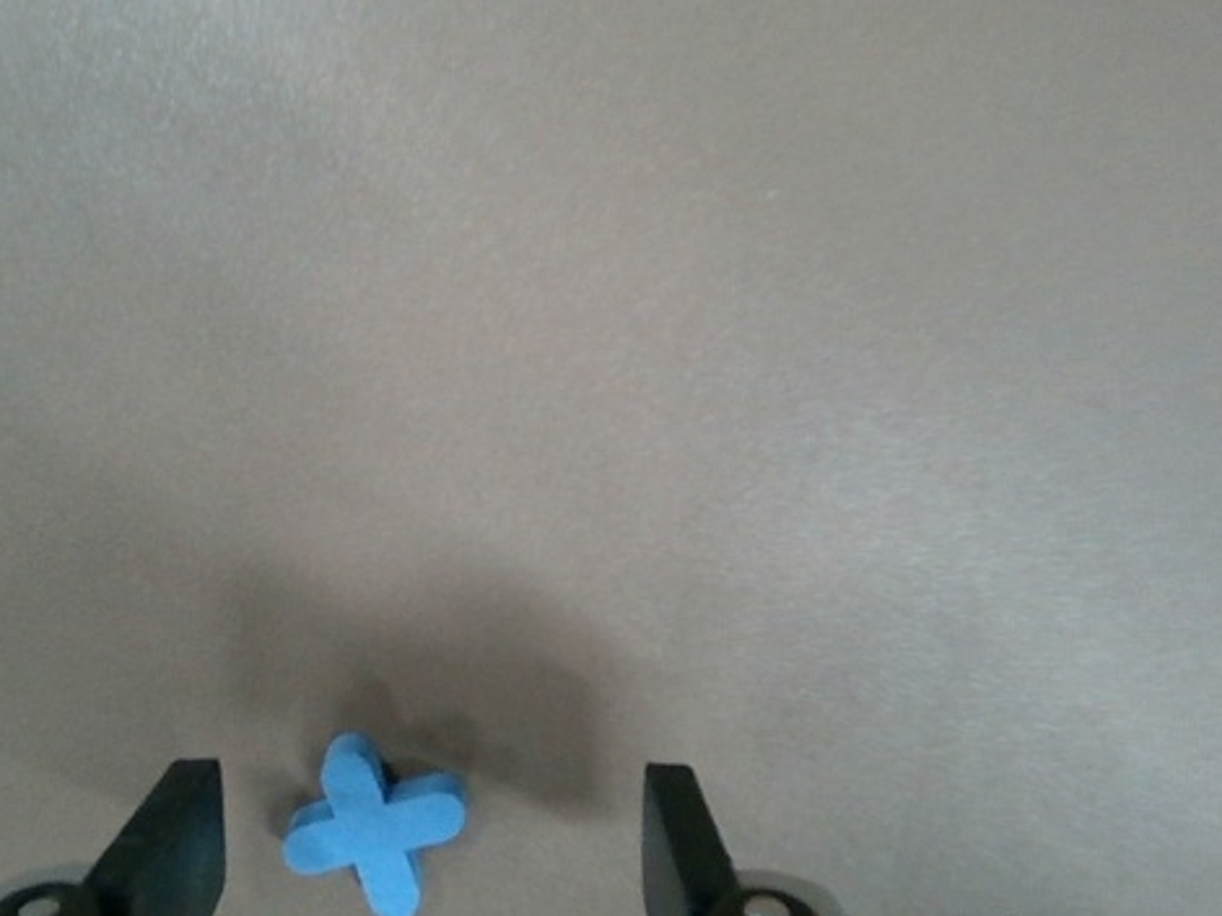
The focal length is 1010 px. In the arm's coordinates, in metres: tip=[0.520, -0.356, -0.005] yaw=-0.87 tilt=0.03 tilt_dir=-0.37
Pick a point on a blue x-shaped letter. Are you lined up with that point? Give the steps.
Blue x-shaped letter: at (374, 826)
Spot straight below the gripper: (430, 842)
Error right in the picture ≈ -0.008 m
Error up in the picture ≈ 0.006 m
Picture right, in the arm's axes = (cos(yaw), sin(yaw)) = (cos(-0.87), sin(-0.87)) = (0.645, -0.764)
Picture up, in the arm's axes = (-sin(yaw), cos(yaw)) = (0.764, 0.645)
Move = error right * picture right + error up * picture up = -0.008 * (0.645, -0.764) + 0.006 * (0.764, 0.645) = (-0.001, 0.010) m
Target = tip + move = (0.520, -0.356) + (-0.001, 0.010) = (0.519, -0.346) m
Distance to move = sqrt((-0.001)^2 + 0.010^2) = 0.010 m
Lined up (within 0.02 m)? 0.010 < 0.02, so yes
